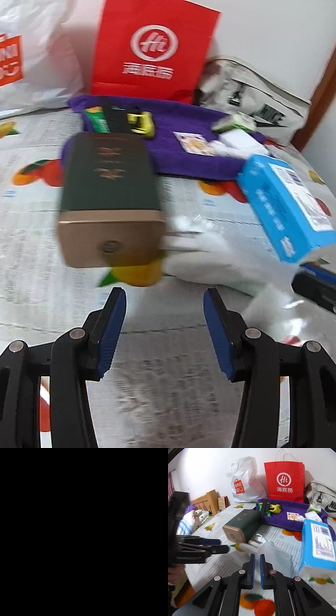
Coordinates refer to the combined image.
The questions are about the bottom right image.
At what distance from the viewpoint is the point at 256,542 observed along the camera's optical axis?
0.230m

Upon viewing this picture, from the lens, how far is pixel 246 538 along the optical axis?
230 millimetres

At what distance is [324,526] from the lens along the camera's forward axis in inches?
6.15

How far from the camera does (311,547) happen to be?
126mm

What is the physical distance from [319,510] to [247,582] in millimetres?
355

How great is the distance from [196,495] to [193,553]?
177.4 centimetres

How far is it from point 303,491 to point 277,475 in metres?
0.179

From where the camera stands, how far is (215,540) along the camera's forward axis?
193mm

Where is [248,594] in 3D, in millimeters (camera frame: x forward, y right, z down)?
(132, -11, 133)

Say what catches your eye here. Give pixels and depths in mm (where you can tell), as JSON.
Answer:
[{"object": "yellow tape measure", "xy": [276, 508], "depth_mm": 335}, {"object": "clear plastic bag", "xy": [275, 558]}, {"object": "purple cloth", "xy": [283, 521], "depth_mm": 250}, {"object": "red paper bag", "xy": [284, 481], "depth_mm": 358}, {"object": "grey Nike bag", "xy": [333, 505]}, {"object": "white Miniso bag", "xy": [245, 485], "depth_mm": 426}]

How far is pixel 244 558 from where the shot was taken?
0.208m

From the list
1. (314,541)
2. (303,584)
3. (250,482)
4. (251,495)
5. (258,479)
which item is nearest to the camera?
(303,584)

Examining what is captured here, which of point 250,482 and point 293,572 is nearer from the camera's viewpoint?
point 293,572

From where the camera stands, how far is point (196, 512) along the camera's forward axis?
42.41 inches

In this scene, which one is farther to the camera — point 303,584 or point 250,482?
point 250,482

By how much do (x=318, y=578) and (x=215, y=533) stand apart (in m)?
0.390

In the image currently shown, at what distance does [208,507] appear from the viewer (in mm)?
1076

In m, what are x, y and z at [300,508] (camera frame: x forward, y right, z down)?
(0.356, 0.257, -0.130)
